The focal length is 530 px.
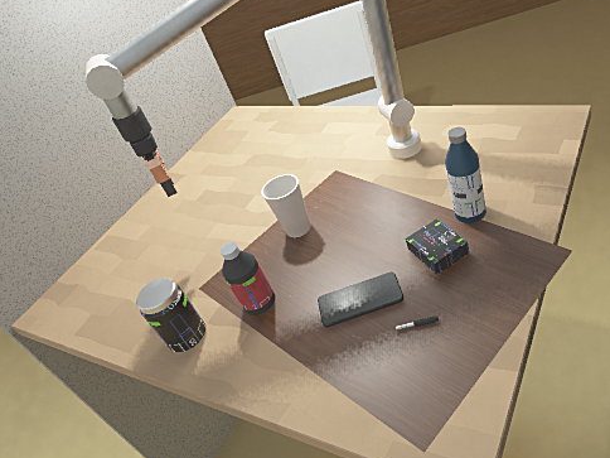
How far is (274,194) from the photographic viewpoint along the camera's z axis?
1.096 meters

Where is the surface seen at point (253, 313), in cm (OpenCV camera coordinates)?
(-9.1, 15.3, 98.0)

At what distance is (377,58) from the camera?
105.7 centimetres

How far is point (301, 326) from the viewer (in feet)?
3.040

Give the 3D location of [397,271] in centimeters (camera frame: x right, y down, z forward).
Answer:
(16.5, 7.7, 94.5)

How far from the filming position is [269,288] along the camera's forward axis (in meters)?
0.976

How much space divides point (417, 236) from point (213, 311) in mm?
407

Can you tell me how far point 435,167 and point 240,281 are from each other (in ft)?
1.621

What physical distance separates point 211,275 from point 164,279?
0.567ft

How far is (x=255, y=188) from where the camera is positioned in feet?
4.245

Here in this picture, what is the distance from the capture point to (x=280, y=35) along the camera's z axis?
218.8 cm

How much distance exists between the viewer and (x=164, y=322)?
36.08 inches

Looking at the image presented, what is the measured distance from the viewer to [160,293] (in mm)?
917

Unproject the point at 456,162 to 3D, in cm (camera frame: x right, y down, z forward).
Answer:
(25.9, -11.4, 89.3)

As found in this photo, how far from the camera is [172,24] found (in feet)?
2.927

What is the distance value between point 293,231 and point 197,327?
0.270 m

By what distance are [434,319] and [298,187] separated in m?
0.375

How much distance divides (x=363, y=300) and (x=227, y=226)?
1.407ft
